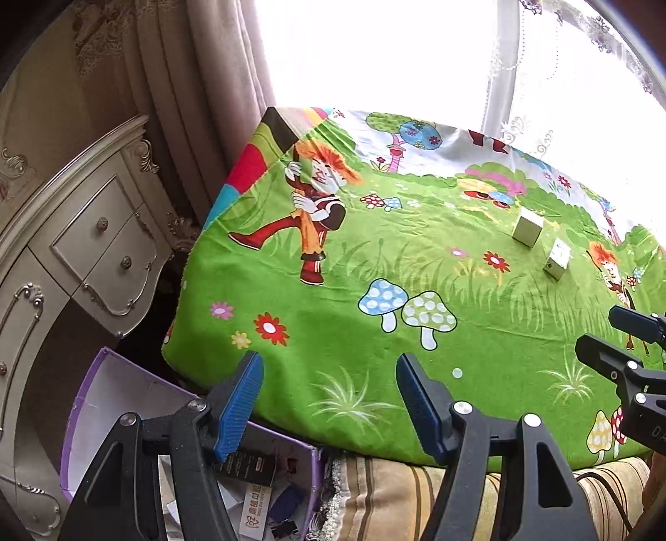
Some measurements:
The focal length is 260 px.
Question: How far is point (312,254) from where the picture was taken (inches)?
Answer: ~12.0in

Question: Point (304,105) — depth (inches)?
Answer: ~21.3in

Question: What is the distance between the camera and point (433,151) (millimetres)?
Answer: ~472mm

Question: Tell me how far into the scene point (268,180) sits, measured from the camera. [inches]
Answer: ~12.2in

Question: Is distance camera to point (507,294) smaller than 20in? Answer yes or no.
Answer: Yes

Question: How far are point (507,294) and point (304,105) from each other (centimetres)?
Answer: ~62.4cm

